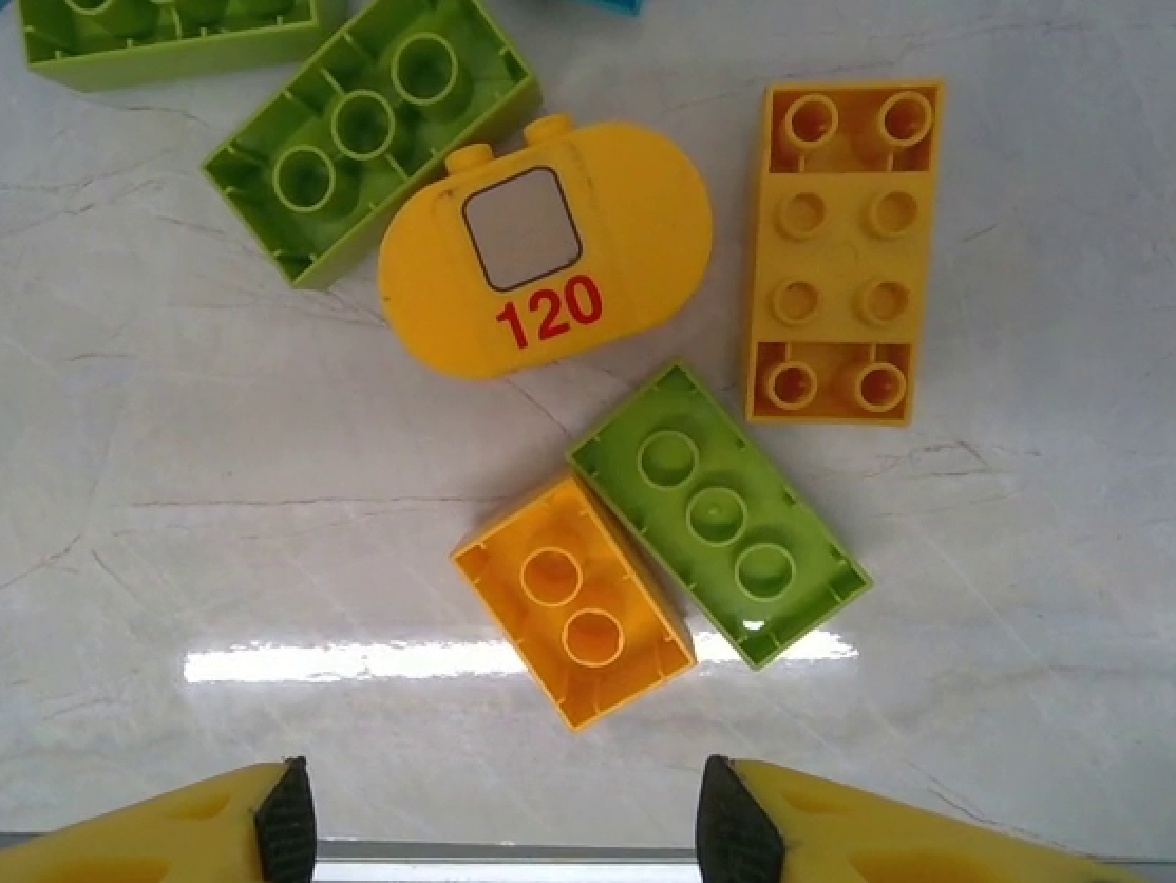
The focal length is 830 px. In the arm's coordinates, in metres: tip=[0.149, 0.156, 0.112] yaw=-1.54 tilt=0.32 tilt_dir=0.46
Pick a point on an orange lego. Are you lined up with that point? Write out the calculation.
Orange lego: at (554, 571)
Going straight down, the gripper lands at: (557, 591)
Gap right in the image ≈ -0.001 m
Gap up in the image ≈ 0.004 m
Image right, in the arm's axes = (cos(yaw), sin(yaw)) = (cos(-1.54), sin(-1.54)) = (0.031, -1.000)
Image up, in the arm's axes = (-sin(yaw), cos(yaw)) = (1.000, 0.031)
Move = gap right · image right + gap up · image up = -0.001 · (0.031, -1.000) + 0.004 · (1.000, 0.031) = (0.004, 0.001) m
New position = tip + move = (0.149, 0.156) + (0.004, 0.001) = (0.153, 0.157) m
Length of the move = √(0.004² + 0.001²) = 0.004 m
Lined up (within 0.02 m)? 0.004 < 0.02, so yes
